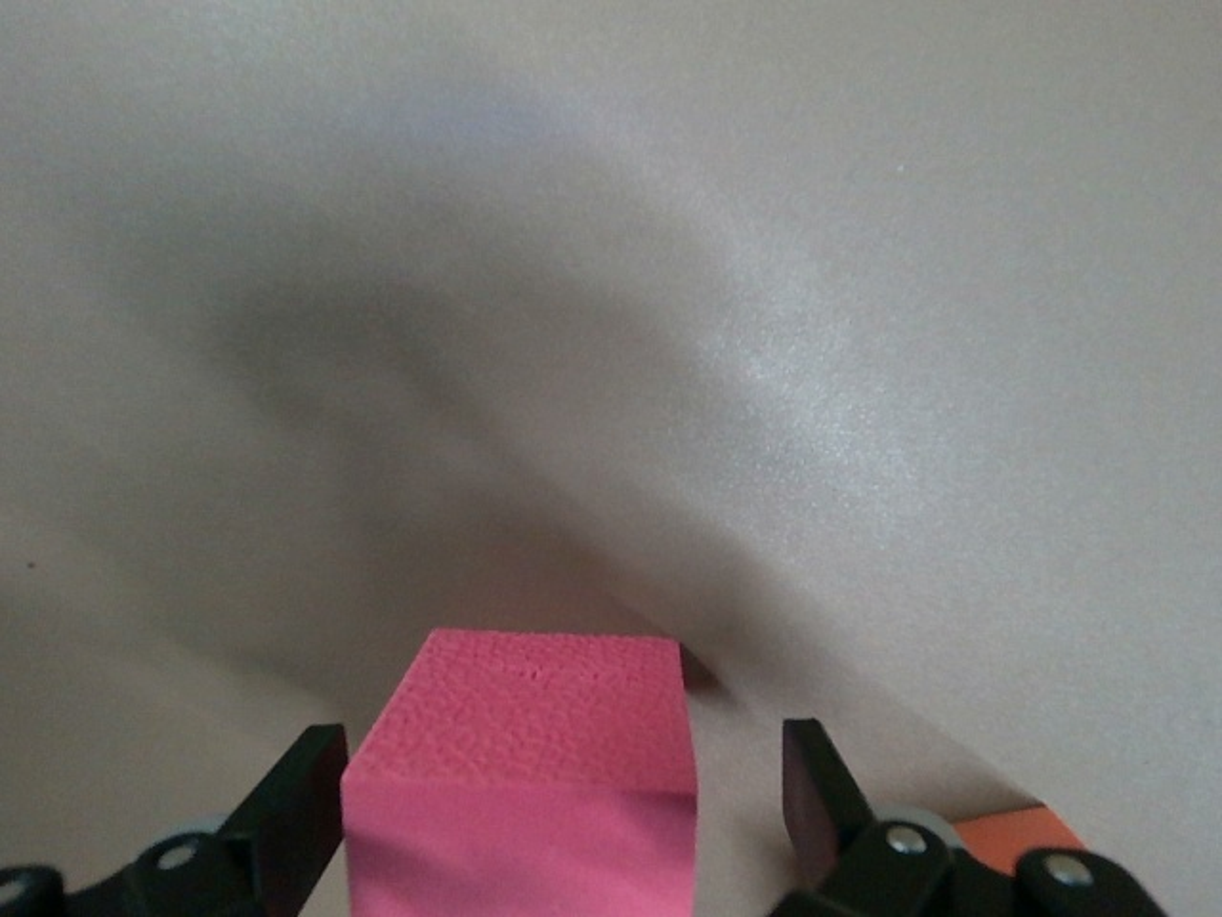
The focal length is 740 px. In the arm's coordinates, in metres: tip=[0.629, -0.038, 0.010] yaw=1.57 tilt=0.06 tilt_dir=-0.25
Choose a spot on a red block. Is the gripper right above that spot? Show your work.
Red block: at (516, 782)
Where the gripper would land: (567, 730)
Offset right in the image ≈ -0.005 m
Offset up in the image ≈ 0.015 m (measured parallel to the ground, though from here the point appears below the landing spot)
Image right, in the arm's axes = (cos(yaw), sin(yaw)) = (cos(1.57), sin(1.57)) = (0.001, 1.000)
Image up, in the arm's axes = (-sin(yaw), cos(yaw)) = (-1.000, 0.001)
Move = offset right × image right + offset up × image up = -0.005 × (0.001, 1.000) + 0.015 × (-1.000, 0.001) = (-0.015, -0.005) m
Target = tip + move = (0.629, -0.038) + (-0.015, -0.005) = (0.614, -0.043) m
Distance to move = √((-0.015)² + (-0.005)²) = 0.016 m
Lined up (within 0.02 m)? 0.016 < 0.02, so yes
